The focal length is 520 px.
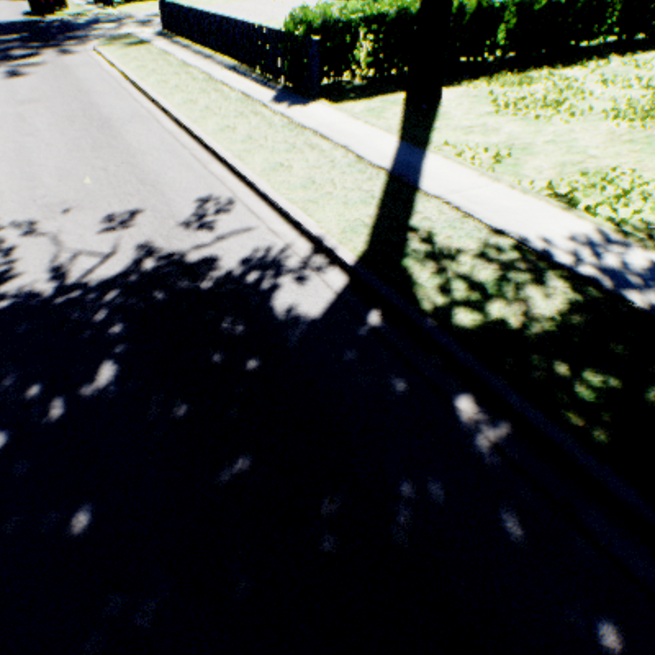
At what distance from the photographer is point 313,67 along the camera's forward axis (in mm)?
12859

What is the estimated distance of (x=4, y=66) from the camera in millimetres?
17669

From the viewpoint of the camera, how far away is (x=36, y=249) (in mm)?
6703

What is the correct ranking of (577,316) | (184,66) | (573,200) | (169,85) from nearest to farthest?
1. (577,316)
2. (573,200)
3. (169,85)
4. (184,66)

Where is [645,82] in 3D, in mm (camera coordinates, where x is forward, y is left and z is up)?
(13831, -7403, 5804)

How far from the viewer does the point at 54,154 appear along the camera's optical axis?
9877 mm

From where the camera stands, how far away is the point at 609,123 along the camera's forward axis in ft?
37.1

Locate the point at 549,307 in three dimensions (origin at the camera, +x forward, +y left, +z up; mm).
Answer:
(5752, -2211, 205)

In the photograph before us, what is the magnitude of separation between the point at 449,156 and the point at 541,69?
7.87 meters

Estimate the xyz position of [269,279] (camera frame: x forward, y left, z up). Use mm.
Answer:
(6268, 729, 581)

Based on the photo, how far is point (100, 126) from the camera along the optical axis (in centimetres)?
1143

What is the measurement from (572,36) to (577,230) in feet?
43.6

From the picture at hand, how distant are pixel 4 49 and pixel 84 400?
23381mm

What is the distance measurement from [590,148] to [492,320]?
6249mm

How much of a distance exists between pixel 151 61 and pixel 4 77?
4.84 metres

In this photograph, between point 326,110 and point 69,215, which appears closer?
point 69,215

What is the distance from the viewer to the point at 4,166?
932 centimetres

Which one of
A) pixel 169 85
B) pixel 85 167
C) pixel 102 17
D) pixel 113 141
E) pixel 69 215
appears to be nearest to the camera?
pixel 69 215

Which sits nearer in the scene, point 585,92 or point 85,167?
point 85,167

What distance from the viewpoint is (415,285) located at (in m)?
6.02

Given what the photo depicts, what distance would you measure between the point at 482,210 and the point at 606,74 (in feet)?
32.6

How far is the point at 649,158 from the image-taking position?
9.69 m

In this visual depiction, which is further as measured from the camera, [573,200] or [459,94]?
[459,94]
